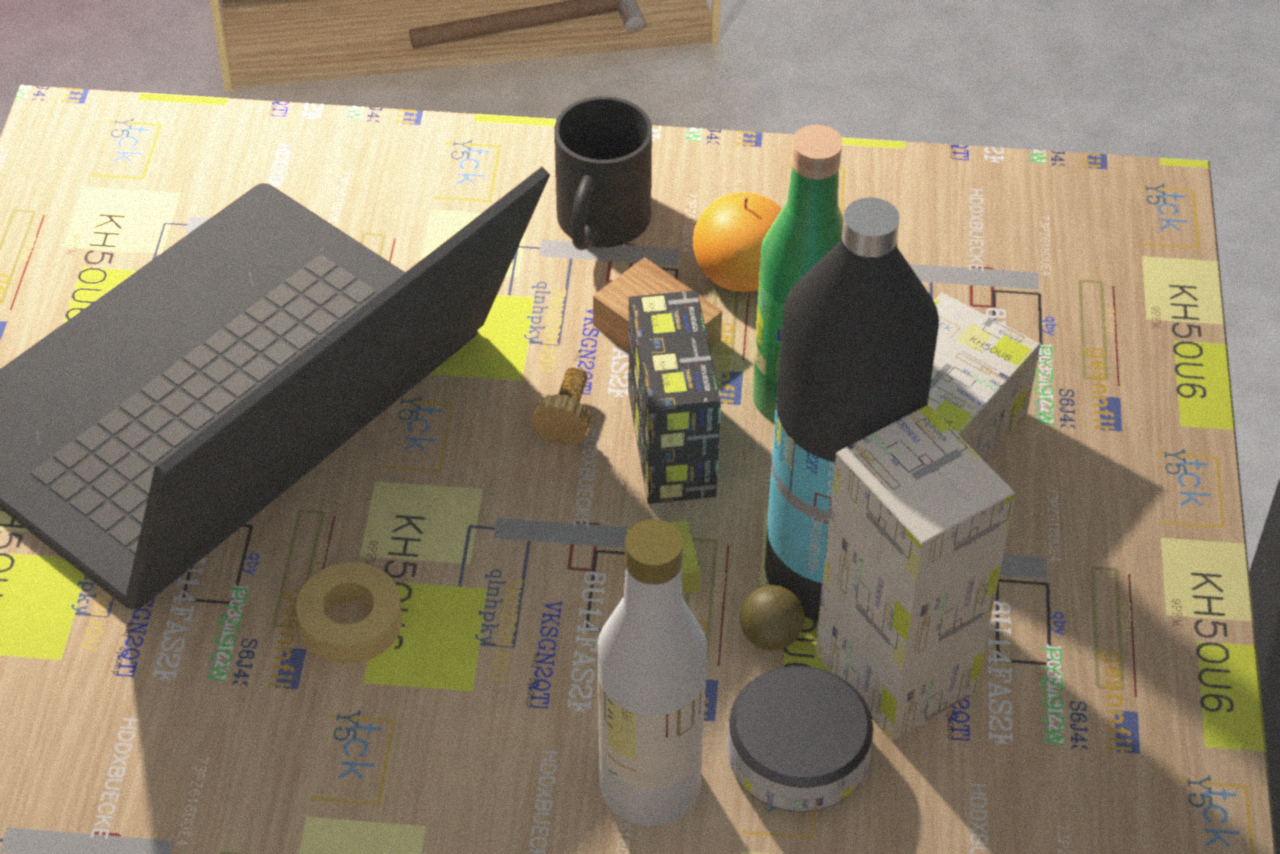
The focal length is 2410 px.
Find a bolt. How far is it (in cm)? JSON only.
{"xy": [564, 411], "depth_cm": 157.3}
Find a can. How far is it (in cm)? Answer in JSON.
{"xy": [799, 738], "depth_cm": 140.9}
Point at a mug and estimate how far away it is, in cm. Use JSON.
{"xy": [603, 186], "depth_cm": 167.5}
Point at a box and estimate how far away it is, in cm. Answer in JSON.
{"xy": [673, 396], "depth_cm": 150.2}
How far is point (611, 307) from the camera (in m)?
1.64
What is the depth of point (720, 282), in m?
1.67
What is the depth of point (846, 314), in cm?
132.0
